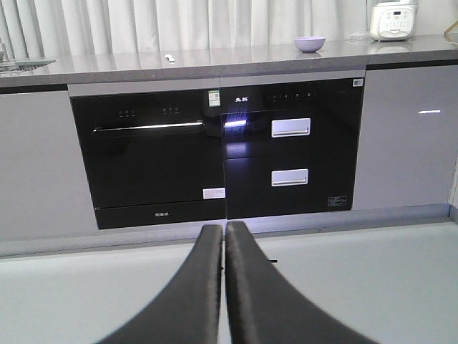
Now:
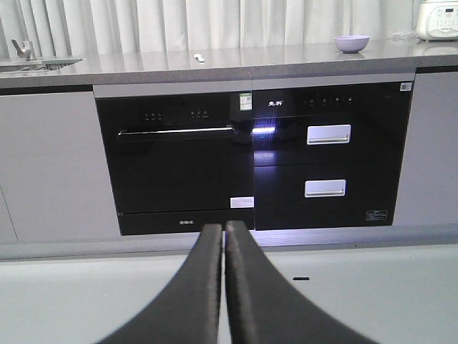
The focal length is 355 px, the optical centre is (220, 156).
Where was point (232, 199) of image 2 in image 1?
[204, 190]
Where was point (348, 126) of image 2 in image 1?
[308, 119]
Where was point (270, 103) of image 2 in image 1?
[237, 99]
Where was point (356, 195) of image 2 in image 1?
[317, 183]
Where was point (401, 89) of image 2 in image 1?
[354, 84]
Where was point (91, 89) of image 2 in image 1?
[66, 89]
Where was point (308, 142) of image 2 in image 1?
[273, 135]
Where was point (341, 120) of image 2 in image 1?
[302, 114]
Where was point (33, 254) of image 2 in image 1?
[11, 252]
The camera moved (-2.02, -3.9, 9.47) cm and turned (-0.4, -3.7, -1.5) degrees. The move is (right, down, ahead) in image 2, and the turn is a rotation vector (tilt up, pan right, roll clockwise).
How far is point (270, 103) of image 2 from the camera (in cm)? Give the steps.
Same point in image 1: (237, 99)
Lens distortion: small
Without the rotation = (237, 99) rotated by (0.4, 3.7, 1.5) degrees = (262, 97)
Parallax in x = 262 - 270 = -8 px, too small to triangulate
Depth: about 131.9 cm
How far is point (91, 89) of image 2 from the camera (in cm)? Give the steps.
Same point in image 1: (66, 89)
Lens distortion: small
Without the rotation = (66, 89) rotated by (0.4, 3.7, 1.5) degrees = (94, 85)
Parallax in y = 85 - 89 = -4 px, too small to triangulate
Depth: about 129.9 cm
